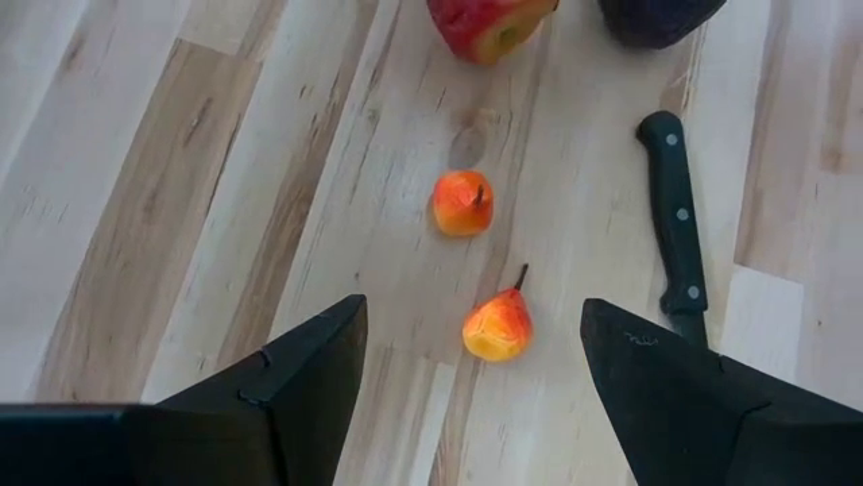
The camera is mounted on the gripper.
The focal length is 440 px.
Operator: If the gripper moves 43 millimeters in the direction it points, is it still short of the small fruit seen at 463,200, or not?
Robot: yes
